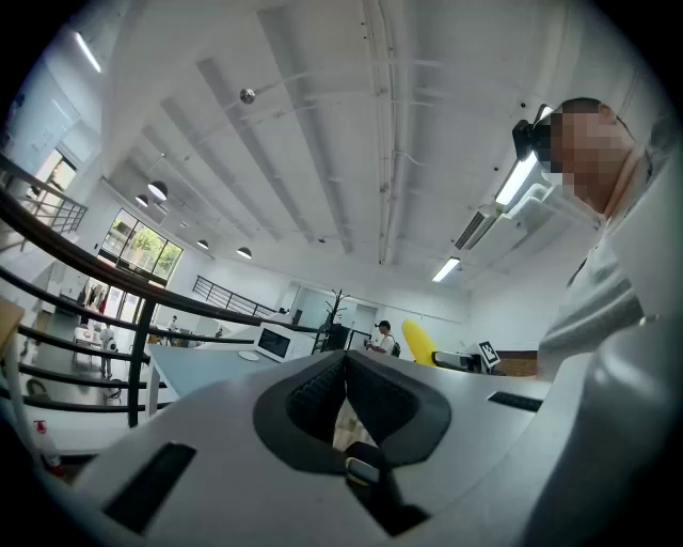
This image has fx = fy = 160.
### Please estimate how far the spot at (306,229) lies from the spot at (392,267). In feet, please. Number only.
9.7

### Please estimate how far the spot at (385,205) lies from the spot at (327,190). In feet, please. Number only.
3.9

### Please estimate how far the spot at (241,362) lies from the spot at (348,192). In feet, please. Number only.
10.5

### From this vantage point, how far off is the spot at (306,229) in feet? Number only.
16.4

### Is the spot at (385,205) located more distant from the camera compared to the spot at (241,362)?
Yes.

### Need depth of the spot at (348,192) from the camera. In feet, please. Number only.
10.1

